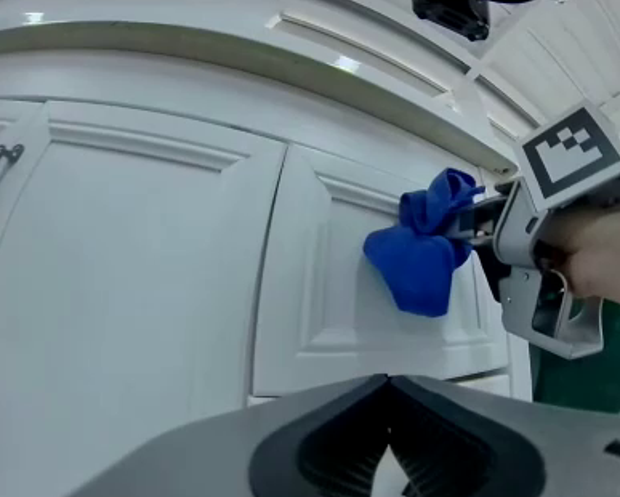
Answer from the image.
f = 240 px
Would the spot at (221,72) be farther from the viewpoint than the cloth seen at (418,257)?
Options: No | Yes

Yes

Camera-to-spot at (446,64) range?
Options: 97.6 centimeters | 59.1 centimeters | 161.3 centimeters

161.3 centimeters

Is the spot at (537,265) nearer to the point the photo was taken from than the spot at (338,257)?
Options: Yes | No

Yes

